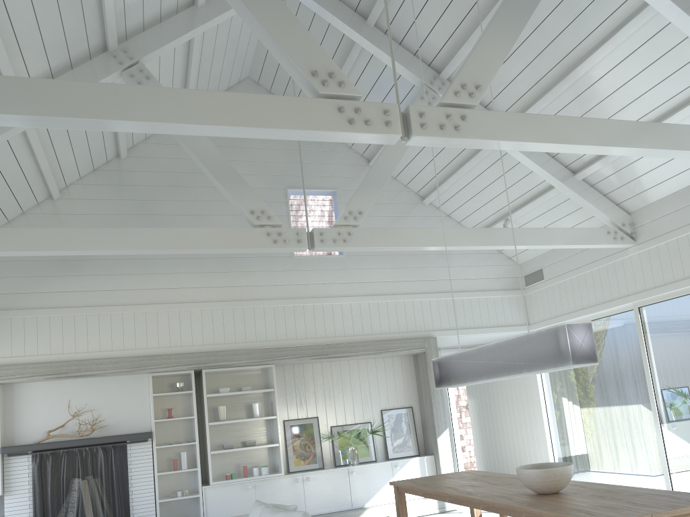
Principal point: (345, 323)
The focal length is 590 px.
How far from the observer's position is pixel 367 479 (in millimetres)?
7989

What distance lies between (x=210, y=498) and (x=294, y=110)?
5.35m

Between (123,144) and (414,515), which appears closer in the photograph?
(123,144)

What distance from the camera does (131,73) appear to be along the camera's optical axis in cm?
553

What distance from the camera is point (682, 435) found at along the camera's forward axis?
664cm

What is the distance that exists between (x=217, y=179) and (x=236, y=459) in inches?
155

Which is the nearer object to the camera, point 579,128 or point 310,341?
point 579,128

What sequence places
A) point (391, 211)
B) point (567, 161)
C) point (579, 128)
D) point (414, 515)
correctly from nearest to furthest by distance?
point (579, 128), point (567, 161), point (414, 515), point (391, 211)

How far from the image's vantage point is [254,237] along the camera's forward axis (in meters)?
5.64

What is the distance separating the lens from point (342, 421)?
8.32m

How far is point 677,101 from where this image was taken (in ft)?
18.3

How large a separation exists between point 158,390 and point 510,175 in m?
5.31

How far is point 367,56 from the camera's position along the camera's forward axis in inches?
275

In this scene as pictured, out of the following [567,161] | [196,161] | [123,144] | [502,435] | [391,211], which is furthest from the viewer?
[502,435]

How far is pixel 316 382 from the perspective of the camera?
27.3 ft

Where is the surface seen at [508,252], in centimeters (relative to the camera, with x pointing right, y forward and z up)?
(251, 913, 110)

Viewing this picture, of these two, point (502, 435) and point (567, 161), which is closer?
point (567, 161)

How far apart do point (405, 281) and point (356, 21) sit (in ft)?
11.6

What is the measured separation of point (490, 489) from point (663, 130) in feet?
9.66

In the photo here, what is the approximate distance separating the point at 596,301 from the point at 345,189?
3769mm

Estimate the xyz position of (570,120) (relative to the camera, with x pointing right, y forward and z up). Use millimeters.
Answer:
(1538, 4052, 1389)

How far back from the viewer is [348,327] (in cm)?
823

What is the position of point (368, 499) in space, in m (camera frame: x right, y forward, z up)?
(0.31, 7.94, -2.35)
